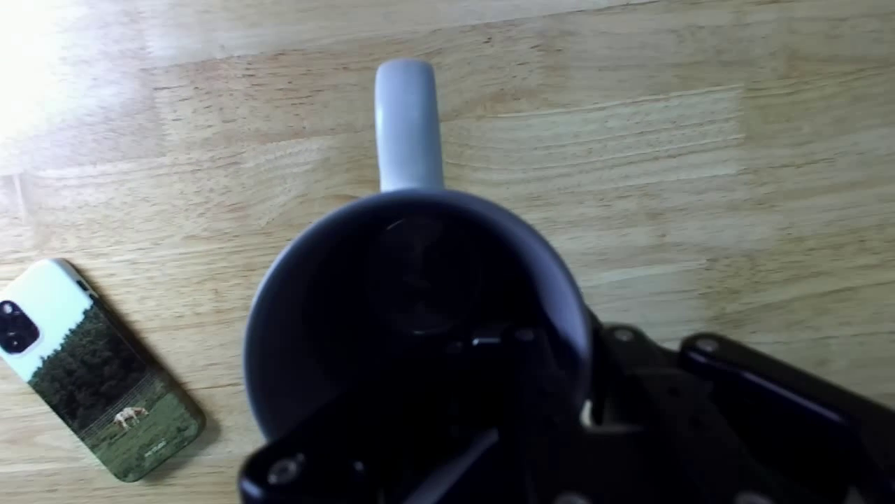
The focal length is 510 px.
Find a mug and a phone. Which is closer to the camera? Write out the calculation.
Mug: pixel (421, 261), depth ≈ 23.8 cm
Phone: pixel (70, 348), depth ≈ 33.0 cm
Compare the depths: 23.8 < 33.0
Closer to the camera: mug
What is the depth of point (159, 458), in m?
0.34
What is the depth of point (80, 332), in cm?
32.8
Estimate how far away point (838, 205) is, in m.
0.31
